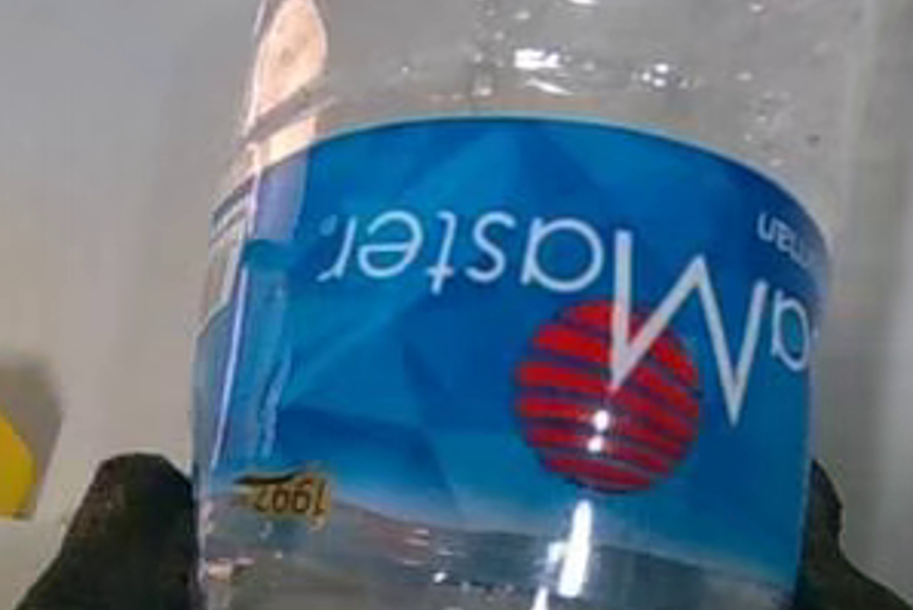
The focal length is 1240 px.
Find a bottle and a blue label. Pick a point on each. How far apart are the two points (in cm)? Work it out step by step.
Bottle: pixel (528, 213), depth ≈ 7.2 cm
Blue label: pixel (488, 326), depth ≈ 7.1 cm
Offset in the image plane ≈ 0.7 cm
Depth offset = 7.2 − 7.1 = 0.1 cm
Distance = √(offset in the image plane² + depth offset²) = √(0.7² + 0.1²) = 0.7 cm
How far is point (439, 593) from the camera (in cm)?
7.2
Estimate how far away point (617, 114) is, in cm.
7.8
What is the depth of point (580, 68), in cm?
8.0
